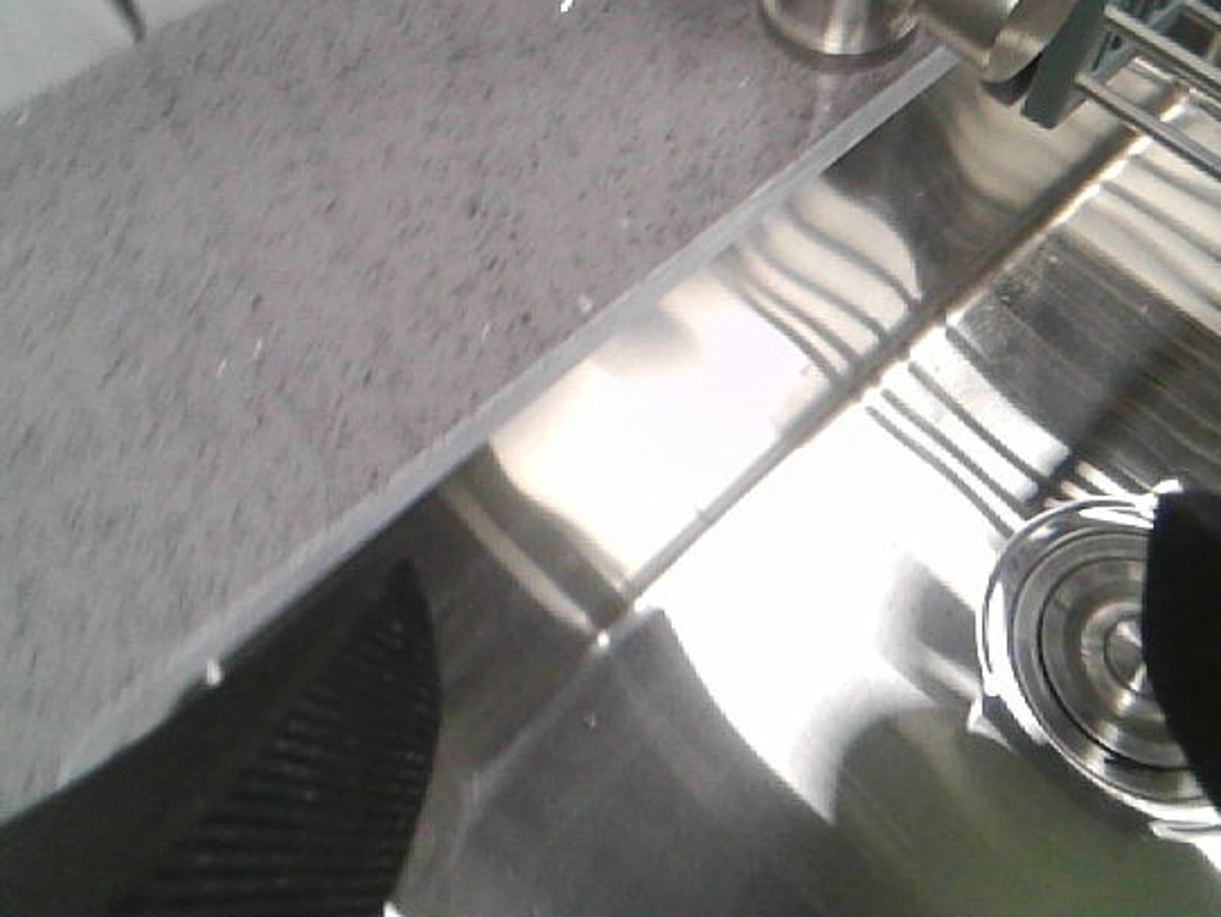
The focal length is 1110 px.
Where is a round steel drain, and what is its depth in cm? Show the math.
Pixel: (1064, 659)
Edges: (1048, 513), (1111, 794)
Apparent span = √((1111 - 1048)² + (794 - 513)²) = 288 px
Actual span ≈ 11.7 cm
Distance from the camera = focal length × actual span / apparent span = 1110 × 11.7 / 288 = 45.1 cm
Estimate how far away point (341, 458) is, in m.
0.273
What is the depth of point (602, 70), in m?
0.345
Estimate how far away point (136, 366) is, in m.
0.282
